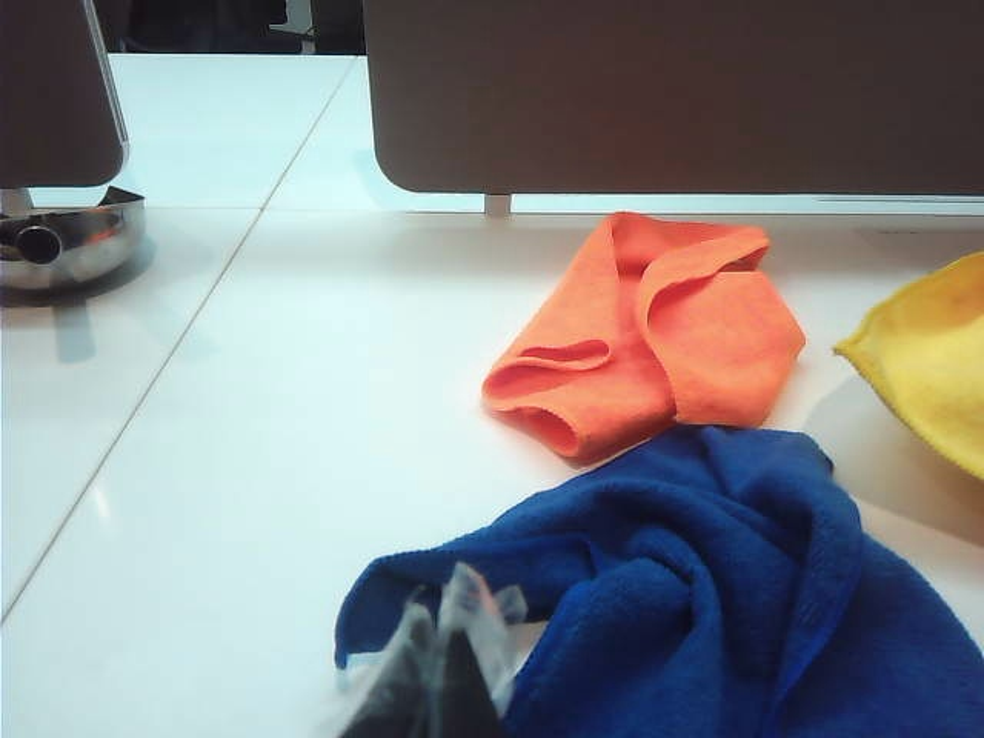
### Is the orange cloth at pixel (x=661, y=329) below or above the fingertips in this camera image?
The orange cloth at pixel (x=661, y=329) appears above the fingertips in the camera image.

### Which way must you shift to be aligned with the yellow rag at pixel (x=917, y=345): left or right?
right

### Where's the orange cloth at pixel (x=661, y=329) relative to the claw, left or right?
Looks like right.

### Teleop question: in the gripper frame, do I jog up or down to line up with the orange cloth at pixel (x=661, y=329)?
It's down in the gripper's frame.

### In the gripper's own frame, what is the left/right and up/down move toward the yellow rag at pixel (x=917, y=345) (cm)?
Shift 20.9 cm right and 7.7 cm down.

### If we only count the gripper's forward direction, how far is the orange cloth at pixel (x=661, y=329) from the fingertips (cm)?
About 29.4 cm, forward only.

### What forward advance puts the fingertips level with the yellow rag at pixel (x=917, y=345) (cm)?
Approximately 24.5 cm.

